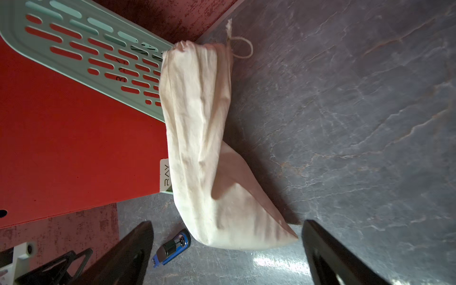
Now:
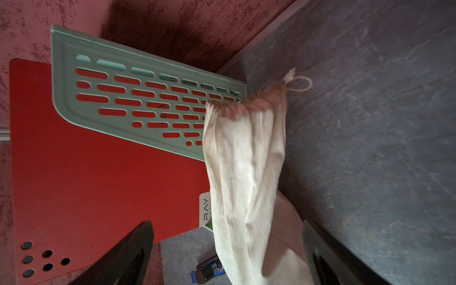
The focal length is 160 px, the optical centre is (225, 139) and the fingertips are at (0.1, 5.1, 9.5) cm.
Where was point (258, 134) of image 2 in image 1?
[205, 71]
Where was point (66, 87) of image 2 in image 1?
[13, 16]
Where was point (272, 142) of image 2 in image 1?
[219, 87]
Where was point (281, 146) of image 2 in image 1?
[227, 93]
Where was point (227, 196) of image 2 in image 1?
[181, 133]
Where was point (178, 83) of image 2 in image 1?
[138, 45]
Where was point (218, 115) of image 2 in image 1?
[169, 51]
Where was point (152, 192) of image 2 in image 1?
[109, 150]
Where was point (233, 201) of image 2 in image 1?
[187, 139]
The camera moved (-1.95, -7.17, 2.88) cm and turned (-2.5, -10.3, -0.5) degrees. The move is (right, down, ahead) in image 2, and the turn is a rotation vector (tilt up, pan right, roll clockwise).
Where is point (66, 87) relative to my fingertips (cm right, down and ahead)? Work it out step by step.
In image 1: (13, 16)
Lens distortion: small, but non-square pixels can throw off triangulation
Estimated depth: about 15.2 cm
Right of the camera: about -15.2 cm
Down from the camera: about -4.6 cm
Offset = (right, down, depth) - fingertips = (-15.2, -4.6, 15.2) - (0.1, 5.1, 9.5) = (-15.3, -9.7, 5.7) cm
Would the fingertips close on that exact spot? no
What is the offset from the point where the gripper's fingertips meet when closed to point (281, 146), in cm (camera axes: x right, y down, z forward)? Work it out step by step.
In image 1: (227, 93)
Lens distortion: small
With the camera's turn undone = (227, 93) rotated by (2.5, 10.3, 0.5) degrees = (257, 85)
Shift in y = 85 - 146 = -61 px
Pixels from centre = 85 - 139 = -54 px
Depth = (focal length * move down - pixels from centre * move ahead) / shift = (160 * (-7.17) - (-54) * 2.88) / (-61) = (-1147.2 - (-155.52)) / (-61) = -991.68 / (-61) = 16.3 cm
Right of the camera = (x - centre x) * depth / focal length = (281 - 225) * 16.3 / 160 = 5.7 cm
Down from the camera = (y - centre y) * depth / focal length = (146 - 139) * 16.3 / 160 = 0.7 cm
Offset = (right, down, depth) - fingertips = (5.7, 0.7, 16.3) - (0.1, 5.1, 9.5) = (5.6, -4.4, 6.8) cm
Would the fingertips close on that exact spot? no
